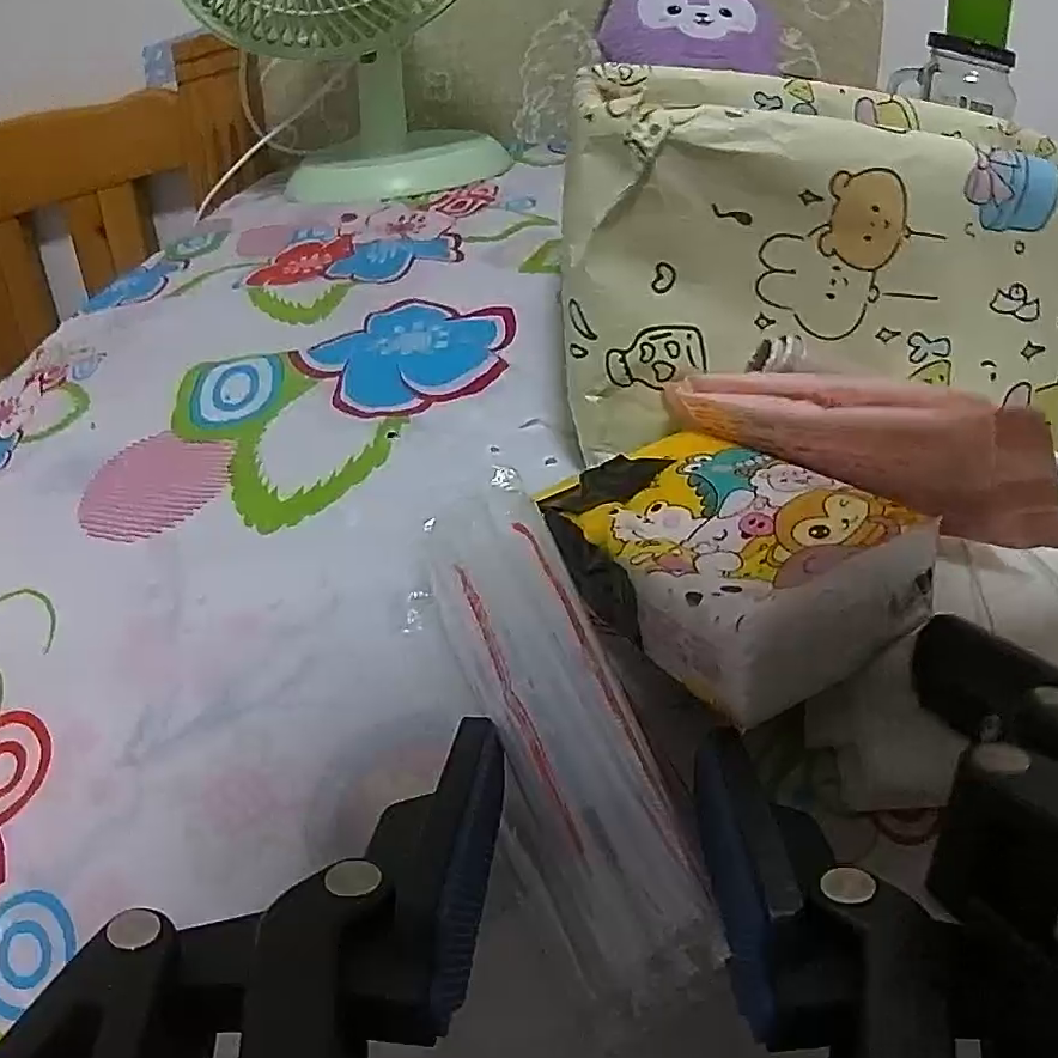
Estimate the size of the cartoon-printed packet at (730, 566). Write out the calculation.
Physical size ≈ 5.3 cm
Opposite edges: (618, 626), (869, 493)
Size in the image = sqrt((869 - 618)^2 + (626 - 493)^2) = 284 px
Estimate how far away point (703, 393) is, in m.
0.17
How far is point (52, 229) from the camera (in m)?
0.58
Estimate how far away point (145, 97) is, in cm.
48.7
